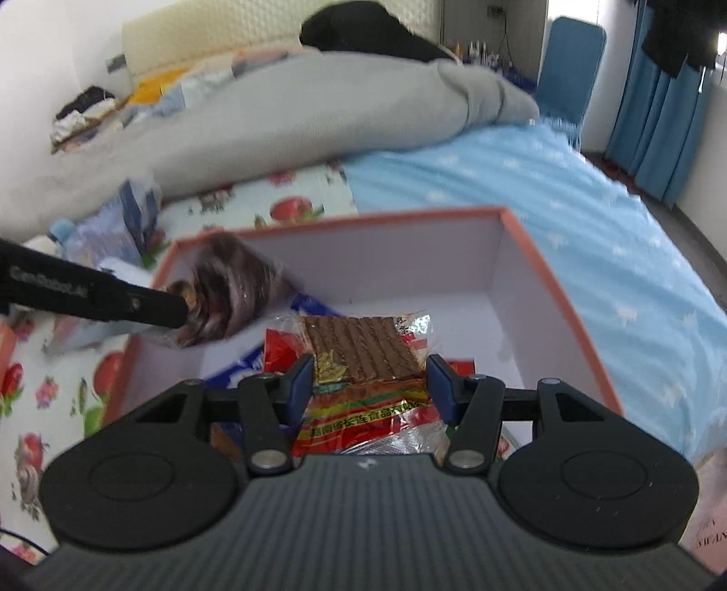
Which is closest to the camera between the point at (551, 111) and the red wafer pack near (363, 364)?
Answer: red wafer pack near (363, 364)
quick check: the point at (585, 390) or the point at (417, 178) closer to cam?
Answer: point at (585, 390)
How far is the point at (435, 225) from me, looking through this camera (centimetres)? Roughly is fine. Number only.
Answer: 31
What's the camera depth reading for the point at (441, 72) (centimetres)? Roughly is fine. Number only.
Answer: 64
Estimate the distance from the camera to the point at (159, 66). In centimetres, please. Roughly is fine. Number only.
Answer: 131
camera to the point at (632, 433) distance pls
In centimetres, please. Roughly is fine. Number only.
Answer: 5
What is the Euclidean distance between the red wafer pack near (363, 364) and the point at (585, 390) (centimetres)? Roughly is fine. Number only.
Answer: 16
